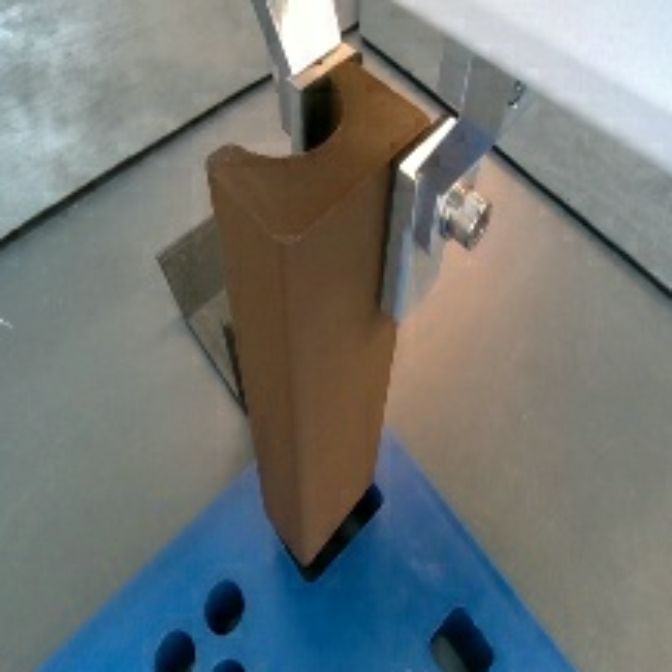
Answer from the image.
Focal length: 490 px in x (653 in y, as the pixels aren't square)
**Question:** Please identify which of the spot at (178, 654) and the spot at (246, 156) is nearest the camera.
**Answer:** I'd say the spot at (246, 156).

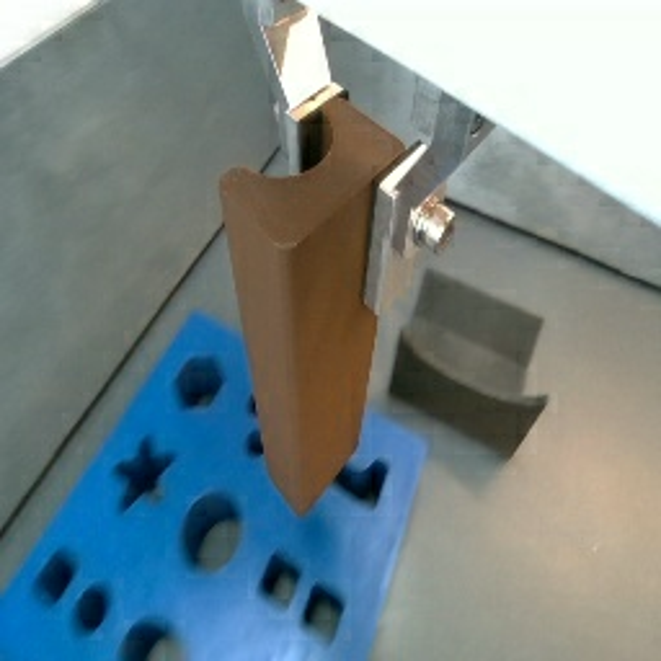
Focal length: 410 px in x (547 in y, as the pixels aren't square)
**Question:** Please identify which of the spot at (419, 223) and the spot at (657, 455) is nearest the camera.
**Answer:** I'd say the spot at (419, 223).

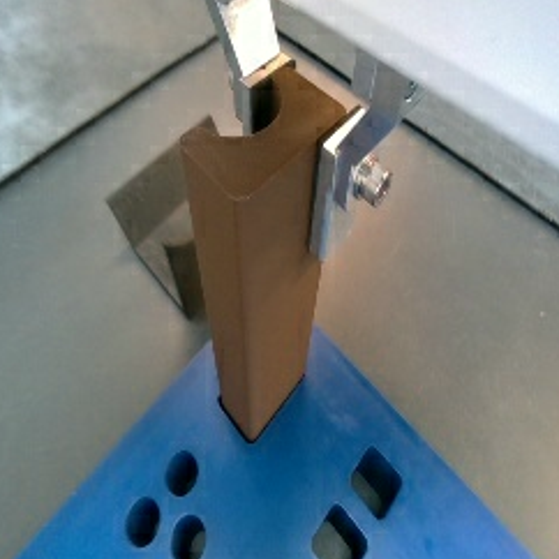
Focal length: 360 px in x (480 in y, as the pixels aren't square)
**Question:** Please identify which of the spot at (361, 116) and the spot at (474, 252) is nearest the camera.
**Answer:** I'd say the spot at (361, 116).

